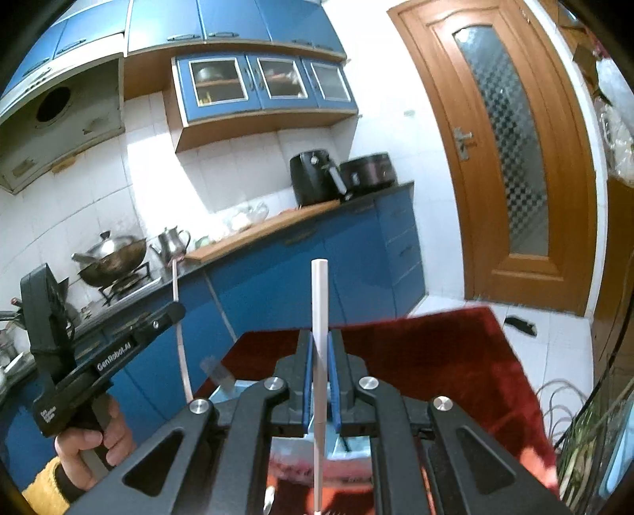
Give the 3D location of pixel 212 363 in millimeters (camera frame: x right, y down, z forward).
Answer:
(-124, 105, 255)

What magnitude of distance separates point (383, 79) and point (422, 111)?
0.33m

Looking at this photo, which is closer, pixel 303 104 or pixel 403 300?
pixel 303 104

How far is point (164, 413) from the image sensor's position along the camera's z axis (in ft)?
1.94

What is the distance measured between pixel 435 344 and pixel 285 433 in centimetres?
36.9

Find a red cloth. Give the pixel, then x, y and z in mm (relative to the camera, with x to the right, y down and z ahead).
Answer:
(435,356), at (188, 130, 340)

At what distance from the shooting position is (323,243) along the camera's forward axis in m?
0.96

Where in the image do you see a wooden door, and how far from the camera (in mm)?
[510,158], 821 mm

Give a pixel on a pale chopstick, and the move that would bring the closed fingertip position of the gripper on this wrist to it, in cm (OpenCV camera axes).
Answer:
(320, 316), offset (0.0, -1.6, -1.3)

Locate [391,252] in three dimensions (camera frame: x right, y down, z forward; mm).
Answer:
(396, -121, 1266)

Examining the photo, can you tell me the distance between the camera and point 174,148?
3.100 feet

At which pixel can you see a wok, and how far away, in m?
(115, 258), 0.582 m

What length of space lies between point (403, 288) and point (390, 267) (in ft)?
0.65

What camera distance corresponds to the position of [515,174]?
84.0 cm

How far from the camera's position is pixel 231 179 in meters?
1.18

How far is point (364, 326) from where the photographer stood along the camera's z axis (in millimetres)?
488

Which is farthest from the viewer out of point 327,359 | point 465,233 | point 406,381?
point 465,233

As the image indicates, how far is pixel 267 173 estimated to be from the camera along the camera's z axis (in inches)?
51.29

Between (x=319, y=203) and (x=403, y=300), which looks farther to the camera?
(x=403, y=300)

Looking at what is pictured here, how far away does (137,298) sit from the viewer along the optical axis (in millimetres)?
541

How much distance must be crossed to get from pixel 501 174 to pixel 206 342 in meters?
1.50
